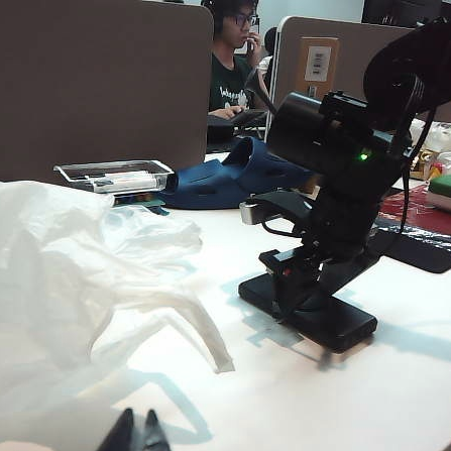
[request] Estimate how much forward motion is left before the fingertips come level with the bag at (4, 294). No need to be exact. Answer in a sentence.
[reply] The approach-axis offset between the TCP and the bag at (4, 294) is 7 in.
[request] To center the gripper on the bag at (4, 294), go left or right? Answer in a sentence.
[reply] The side of the gripper that the bag at (4, 294) is on is the left.
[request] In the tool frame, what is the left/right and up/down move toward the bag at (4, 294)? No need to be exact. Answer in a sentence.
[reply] In the tool frame, pointing the fingers straight at the bag at (4, 294) calls for a shift of 4 in left and 4 in down.
